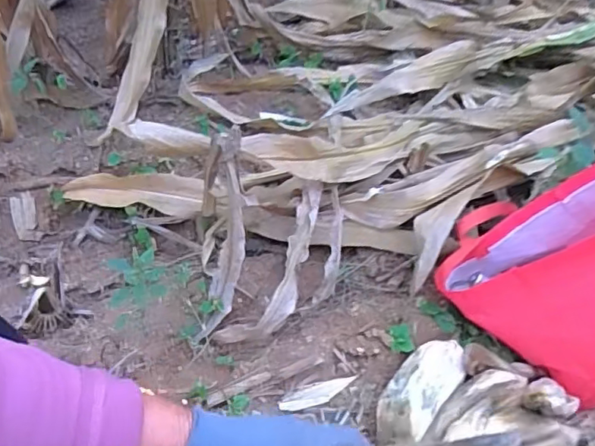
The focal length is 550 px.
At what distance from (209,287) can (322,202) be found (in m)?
0.291

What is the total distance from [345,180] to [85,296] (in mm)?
568

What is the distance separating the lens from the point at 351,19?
1804 mm

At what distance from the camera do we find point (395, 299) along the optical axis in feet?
3.296

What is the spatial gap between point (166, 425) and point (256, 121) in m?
1.152

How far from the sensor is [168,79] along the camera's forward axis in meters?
1.613

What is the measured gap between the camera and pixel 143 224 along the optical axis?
1.158m

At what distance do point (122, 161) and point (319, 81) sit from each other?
1.934 ft

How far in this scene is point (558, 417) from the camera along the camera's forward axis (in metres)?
0.810

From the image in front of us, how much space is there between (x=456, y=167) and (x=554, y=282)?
13.63 inches

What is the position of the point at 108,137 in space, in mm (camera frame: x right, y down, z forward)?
(-471, -208, 1286)

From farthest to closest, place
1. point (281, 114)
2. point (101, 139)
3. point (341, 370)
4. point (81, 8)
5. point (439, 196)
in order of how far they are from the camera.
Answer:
point (81, 8), point (281, 114), point (101, 139), point (439, 196), point (341, 370)

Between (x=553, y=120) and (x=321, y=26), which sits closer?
(x=553, y=120)

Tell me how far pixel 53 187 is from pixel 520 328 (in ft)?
3.227

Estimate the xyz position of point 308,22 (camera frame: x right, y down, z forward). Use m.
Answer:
(0.013, -0.625, 1.790)

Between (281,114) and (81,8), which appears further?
(81,8)

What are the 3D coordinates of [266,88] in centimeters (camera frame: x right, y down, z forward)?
(-10.4, -37.1, 155.4)

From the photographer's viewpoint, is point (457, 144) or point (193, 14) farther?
point (193, 14)

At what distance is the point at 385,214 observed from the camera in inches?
41.63

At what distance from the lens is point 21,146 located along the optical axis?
126.4cm

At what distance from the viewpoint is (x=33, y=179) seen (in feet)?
3.974

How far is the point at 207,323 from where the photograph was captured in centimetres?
91.1

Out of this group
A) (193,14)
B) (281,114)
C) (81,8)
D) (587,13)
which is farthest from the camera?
(81,8)
